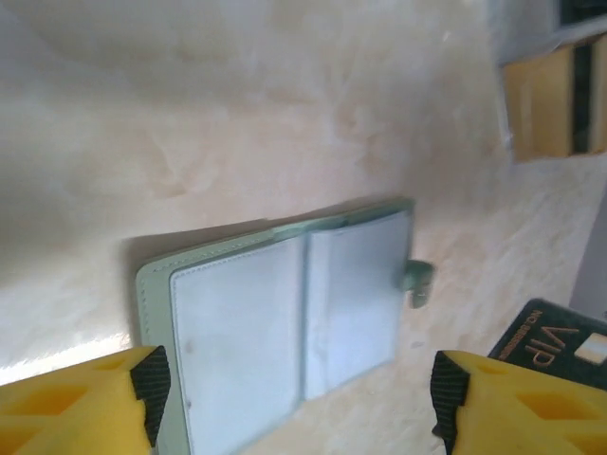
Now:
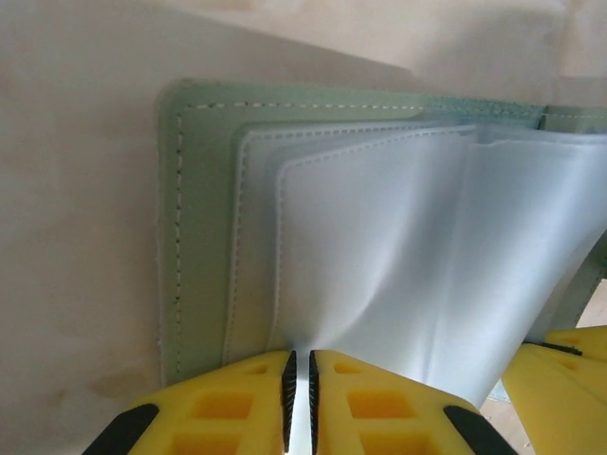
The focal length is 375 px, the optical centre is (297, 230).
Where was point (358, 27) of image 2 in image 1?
[241, 186]
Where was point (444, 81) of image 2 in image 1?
[296, 199]
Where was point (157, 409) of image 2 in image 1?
on the gripper
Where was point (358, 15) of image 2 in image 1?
[240, 181]
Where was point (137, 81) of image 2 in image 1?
[131, 237]
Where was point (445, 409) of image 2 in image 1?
on the gripper
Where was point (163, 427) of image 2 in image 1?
on the gripper
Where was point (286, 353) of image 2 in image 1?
on the gripper
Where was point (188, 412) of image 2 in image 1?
on the gripper
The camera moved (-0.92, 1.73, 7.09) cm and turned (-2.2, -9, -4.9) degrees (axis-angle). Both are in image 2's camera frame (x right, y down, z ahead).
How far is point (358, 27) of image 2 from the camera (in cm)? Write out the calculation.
Same point in image 1: (241, 186)
Lens distortion: small
Without the rotation = (241, 186) rotated by (2.2, 9, 4.9) degrees = (305, 170)
Disparity in y = 170 - 27 = 143 px
Pixels from centre = 170 - 230 = -60 px
Depth = (focal length * move down - pixels from centre * move ahead) / disparity = (375 * 1.73 - (-60) * 7.09) / 143 = (648.75 - (-425.4)) / 143 = 1074.15 / 143 = 7.5 cm
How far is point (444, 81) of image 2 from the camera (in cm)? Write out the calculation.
Same point in image 1: (296, 199)
Lens distortion: small
Without the rotation = (296, 199) rotated by (2.2, 9, 4.9) degrees = (359, 187)
Disparity in y = 187 - 81 = 106 px
Pixels from centre = 187 - 230 = -43 px
Depth = (focal length * move down - pixels from centre * move ahead) / disparity = (375 * 1.73 - (-43) * 7.09) / 106 = (648.75 - (-304.87)) / 106 = 953.62 / 106 = 9.0 cm
